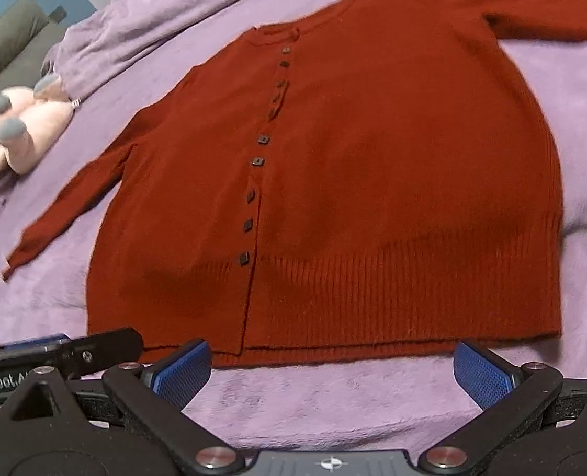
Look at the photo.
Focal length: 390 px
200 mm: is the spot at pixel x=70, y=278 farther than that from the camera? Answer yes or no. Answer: Yes
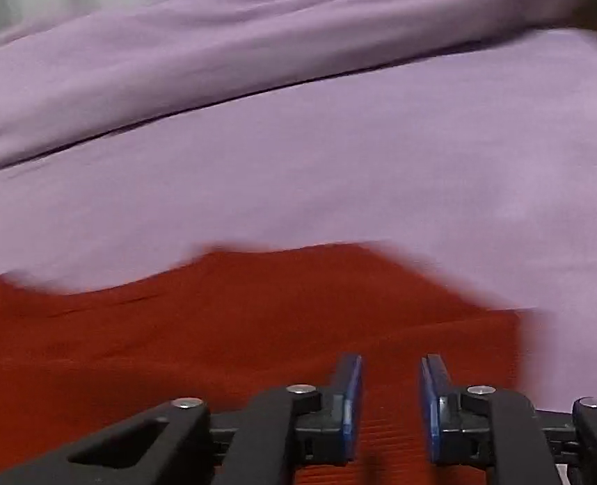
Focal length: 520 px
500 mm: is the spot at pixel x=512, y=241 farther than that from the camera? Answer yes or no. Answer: No
